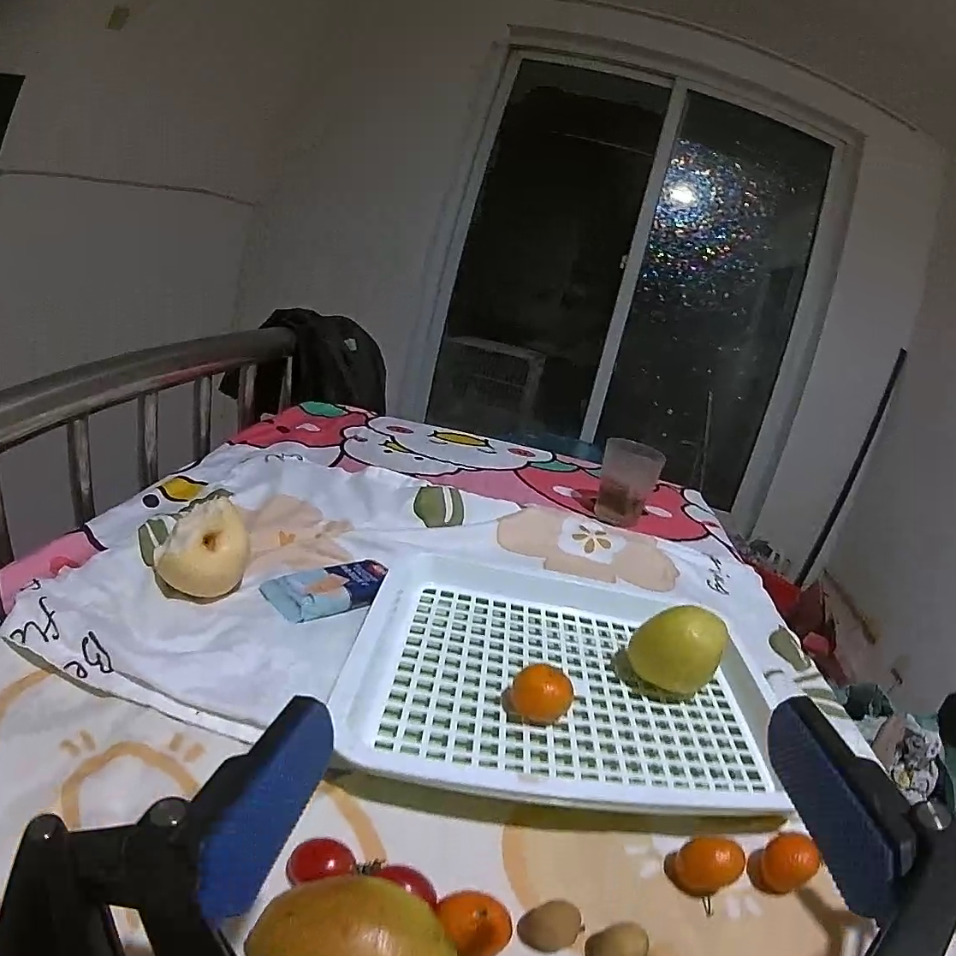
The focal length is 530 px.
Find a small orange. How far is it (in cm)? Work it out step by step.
Position in the image: (543, 693)
Opposite edges: (511, 682), (569, 709)
Apparent size = sqrt((569 - 511)^2 + (709 - 682)^2) = 64 px
True size ≈ 4.2 cm
Depth = focal length * true size / apparent size = 530 * 4.2 / 64 = 34.8 cm
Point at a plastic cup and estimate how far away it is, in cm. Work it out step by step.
Position in the image: (628, 479)
Opposite edges: (599, 475), (651, 491)
Apparent size = sqrt((651 - 599)^2 + (491 - 475)^2) = 54 px
True size ≈ 7.7 cm
Depth = focal length * true size / apparent size = 530 * 7.7 / 54 = 75.6 cm
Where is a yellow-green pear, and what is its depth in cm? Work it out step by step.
Position in the image: (678, 649)
Opposite edges: (655, 690), (697, 606)
Apparent size = sqrt((697 - 655)^2 + (690 - 606)^2) = 94 px
True size ≈ 7.2 cm
Depth = focal length * true size / apparent size = 530 * 7.2 / 94 = 40.6 cm
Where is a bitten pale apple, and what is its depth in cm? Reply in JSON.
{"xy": [203, 546], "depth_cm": 34.3}
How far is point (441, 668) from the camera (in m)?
0.361
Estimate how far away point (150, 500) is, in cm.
46.3
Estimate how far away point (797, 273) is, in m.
1.834
